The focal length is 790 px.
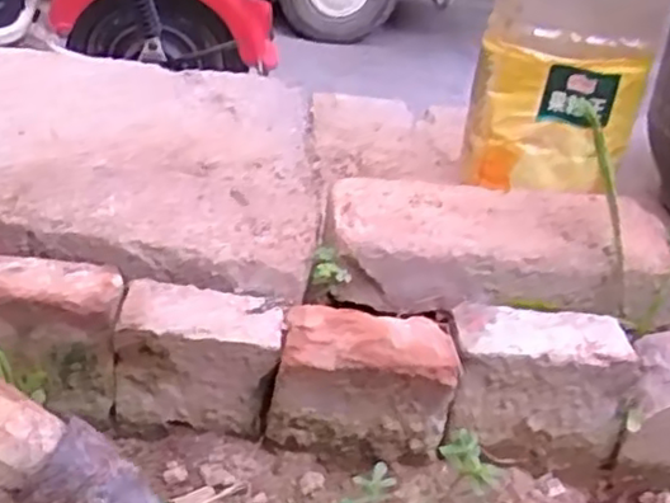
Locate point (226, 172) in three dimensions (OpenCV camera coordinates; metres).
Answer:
(-0.110, -0.079, 0.781)

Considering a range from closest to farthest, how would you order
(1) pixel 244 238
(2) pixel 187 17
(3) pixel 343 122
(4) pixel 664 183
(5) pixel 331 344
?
(5) pixel 331 344, (1) pixel 244 238, (4) pixel 664 183, (3) pixel 343 122, (2) pixel 187 17

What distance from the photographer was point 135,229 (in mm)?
563

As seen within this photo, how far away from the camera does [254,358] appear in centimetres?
51.8

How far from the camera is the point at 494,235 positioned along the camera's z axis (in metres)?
0.587

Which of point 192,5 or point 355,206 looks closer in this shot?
point 355,206

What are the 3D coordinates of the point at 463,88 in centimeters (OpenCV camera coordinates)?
(34.7, -45.5, 227.1)

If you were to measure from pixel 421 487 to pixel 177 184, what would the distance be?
29.0 centimetres

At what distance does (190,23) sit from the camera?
147.7cm

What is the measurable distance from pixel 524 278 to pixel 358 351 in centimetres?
13.5

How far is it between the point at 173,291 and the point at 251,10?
3.470 ft

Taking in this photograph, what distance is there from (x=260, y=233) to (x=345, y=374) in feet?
0.450

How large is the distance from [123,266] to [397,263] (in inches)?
7.61

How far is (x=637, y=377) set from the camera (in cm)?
53.0

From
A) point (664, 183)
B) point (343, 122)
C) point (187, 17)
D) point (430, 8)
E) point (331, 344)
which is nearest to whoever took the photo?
point (331, 344)

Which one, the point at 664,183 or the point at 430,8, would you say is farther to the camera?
the point at 430,8

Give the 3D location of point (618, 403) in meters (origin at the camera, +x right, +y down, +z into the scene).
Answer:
(0.178, 0.097, 0.536)

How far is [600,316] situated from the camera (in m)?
0.552

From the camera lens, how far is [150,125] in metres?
0.841

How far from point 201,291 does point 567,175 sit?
1.059 ft

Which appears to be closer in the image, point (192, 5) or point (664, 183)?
point (664, 183)

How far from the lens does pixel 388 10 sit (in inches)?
97.50

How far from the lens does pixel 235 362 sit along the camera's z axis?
52.0cm
